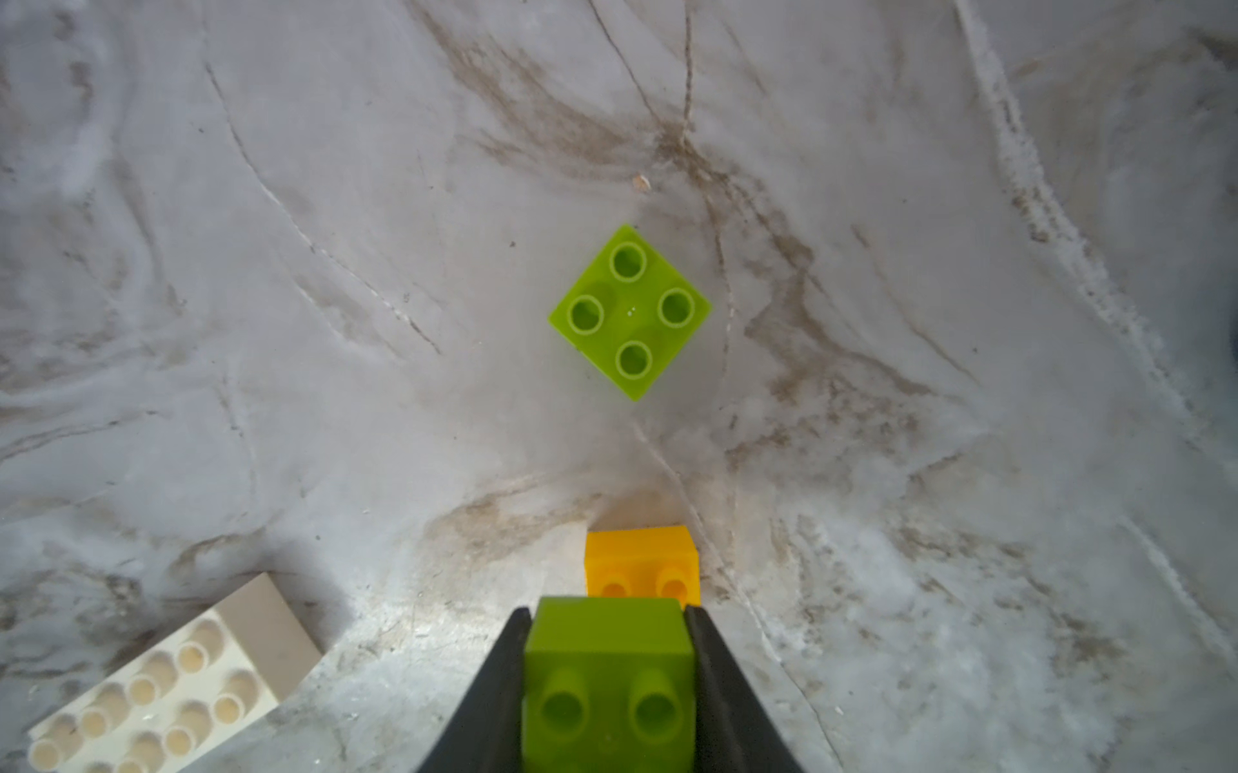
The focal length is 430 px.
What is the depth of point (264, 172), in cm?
12.8
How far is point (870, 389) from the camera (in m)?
0.135
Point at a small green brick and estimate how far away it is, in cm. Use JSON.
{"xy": [629, 312], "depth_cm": 11.3}
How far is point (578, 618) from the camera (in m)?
0.077
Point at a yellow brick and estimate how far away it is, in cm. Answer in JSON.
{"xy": [638, 562], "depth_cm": 11.7}
